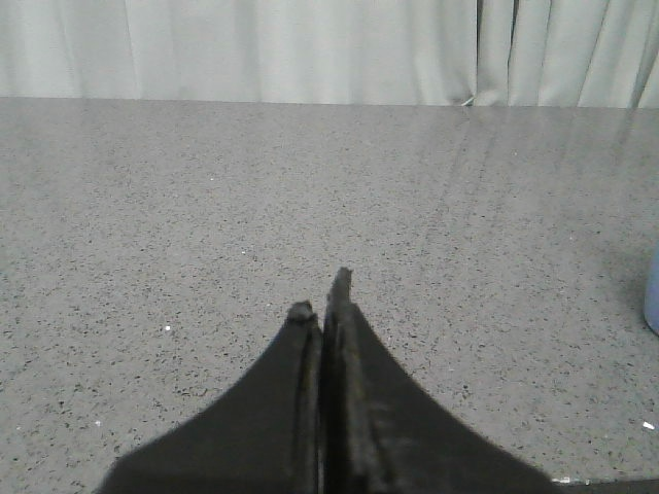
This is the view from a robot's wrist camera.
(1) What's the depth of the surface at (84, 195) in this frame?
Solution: ~20.3 in
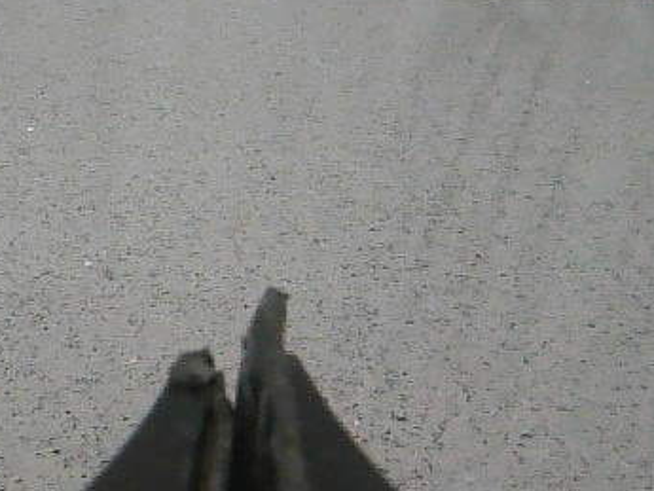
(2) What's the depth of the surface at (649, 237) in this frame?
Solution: ~19.4 in
